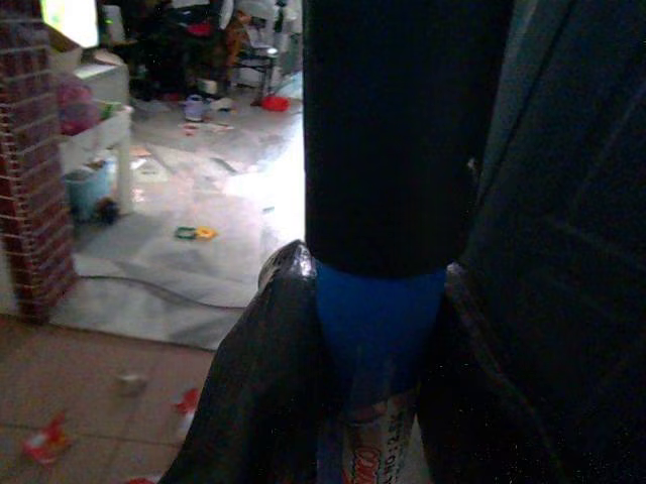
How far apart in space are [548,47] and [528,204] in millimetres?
292

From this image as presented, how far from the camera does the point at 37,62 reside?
891mm

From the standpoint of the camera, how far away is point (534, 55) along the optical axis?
2.527ft

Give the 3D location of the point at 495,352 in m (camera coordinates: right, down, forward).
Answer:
(0.026, 0.018, 0.062)

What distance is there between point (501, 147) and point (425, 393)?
0.882 meters

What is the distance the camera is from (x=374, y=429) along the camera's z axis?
0.075 m

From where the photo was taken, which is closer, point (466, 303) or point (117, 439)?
point (466, 303)

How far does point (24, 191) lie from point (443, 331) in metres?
1.089

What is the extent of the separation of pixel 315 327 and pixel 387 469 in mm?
39

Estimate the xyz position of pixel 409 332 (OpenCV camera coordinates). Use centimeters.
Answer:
(1.3, 1.5, 6.4)

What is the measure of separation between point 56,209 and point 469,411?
1.217m

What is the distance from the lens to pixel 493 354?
6.2 cm

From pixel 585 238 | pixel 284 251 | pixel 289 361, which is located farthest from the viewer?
pixel 585 238

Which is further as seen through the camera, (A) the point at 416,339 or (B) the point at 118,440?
(B) the point at 118,440

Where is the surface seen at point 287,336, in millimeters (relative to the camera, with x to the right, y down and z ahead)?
(-5, 15, 62)

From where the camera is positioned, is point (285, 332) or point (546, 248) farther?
point (546, 248)

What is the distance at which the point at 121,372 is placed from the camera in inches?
39.80

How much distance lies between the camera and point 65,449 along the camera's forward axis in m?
0.851

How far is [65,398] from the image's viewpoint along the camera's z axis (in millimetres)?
929

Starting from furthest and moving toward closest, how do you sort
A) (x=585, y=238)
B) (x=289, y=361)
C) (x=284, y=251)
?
(x=585, y=238), (x=284, y=251), (x=289, y=361)

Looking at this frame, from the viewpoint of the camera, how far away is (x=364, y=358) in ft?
0.216

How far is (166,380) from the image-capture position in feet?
3.338
